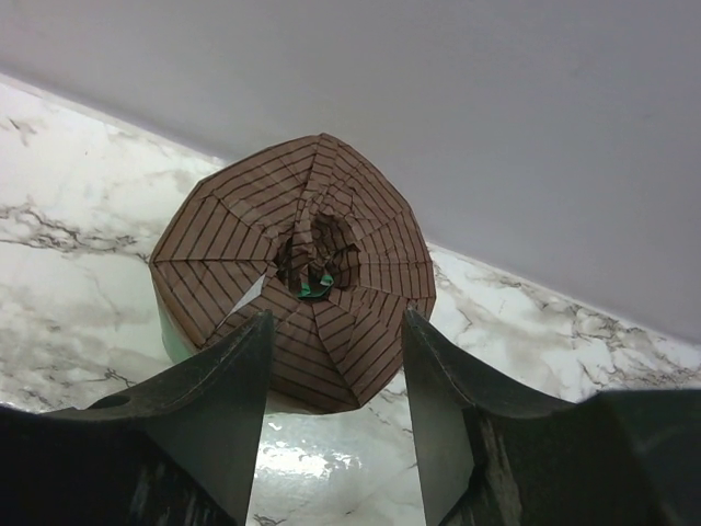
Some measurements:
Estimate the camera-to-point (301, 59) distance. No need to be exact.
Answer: 21 cm
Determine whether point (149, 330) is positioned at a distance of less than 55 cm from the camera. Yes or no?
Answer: Yes
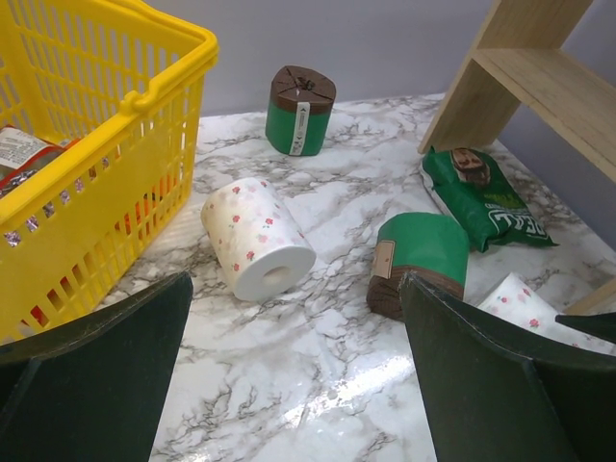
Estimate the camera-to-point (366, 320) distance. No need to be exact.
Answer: 50 cm
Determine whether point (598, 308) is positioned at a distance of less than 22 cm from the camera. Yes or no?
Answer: No
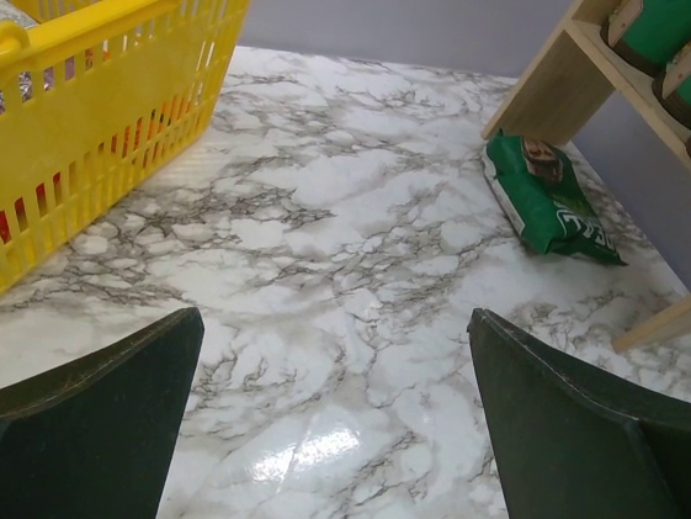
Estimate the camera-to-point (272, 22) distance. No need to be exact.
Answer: 71 cm
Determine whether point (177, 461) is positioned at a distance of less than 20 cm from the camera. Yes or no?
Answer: No
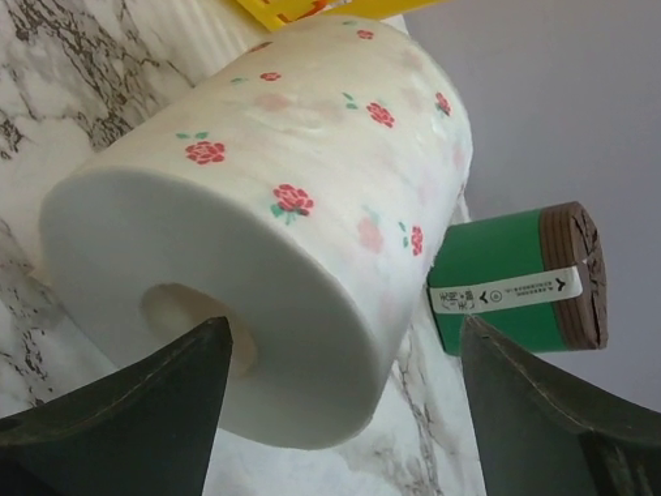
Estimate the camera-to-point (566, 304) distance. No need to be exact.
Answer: 32 cm
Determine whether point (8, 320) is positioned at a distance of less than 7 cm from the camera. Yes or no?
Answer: No
